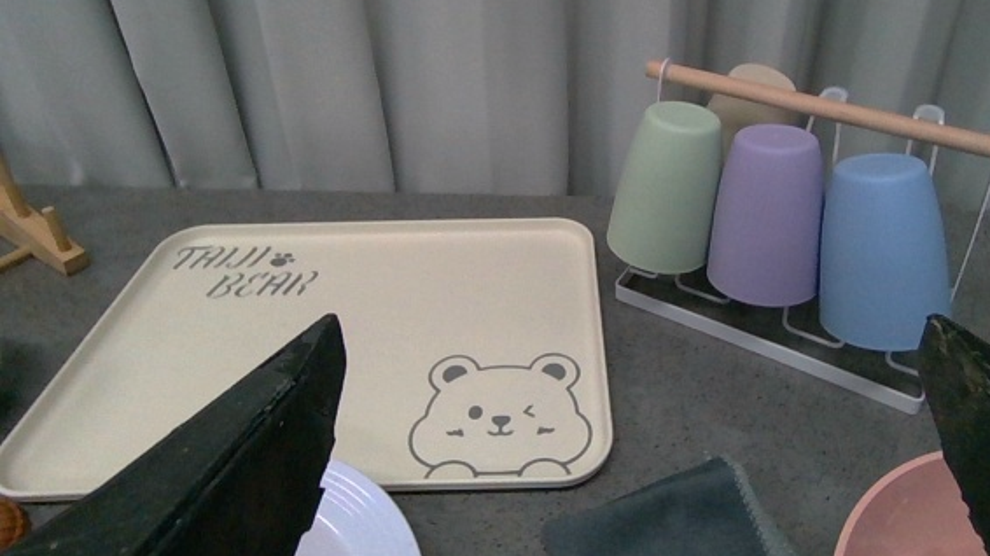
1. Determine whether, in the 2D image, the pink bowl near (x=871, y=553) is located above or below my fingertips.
below
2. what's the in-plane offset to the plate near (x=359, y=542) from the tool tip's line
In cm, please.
left by 11.3, down by 27.5
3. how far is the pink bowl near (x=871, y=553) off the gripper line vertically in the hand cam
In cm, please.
down by 23.4
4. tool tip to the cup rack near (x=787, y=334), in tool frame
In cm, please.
right by 15.7, down by 28.6, forward by 30.7
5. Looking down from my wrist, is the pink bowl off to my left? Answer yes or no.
no
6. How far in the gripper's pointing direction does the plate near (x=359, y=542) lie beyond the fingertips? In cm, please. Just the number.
13.9
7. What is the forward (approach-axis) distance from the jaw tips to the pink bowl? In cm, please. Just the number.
10.9
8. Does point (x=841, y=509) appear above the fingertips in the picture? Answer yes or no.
no
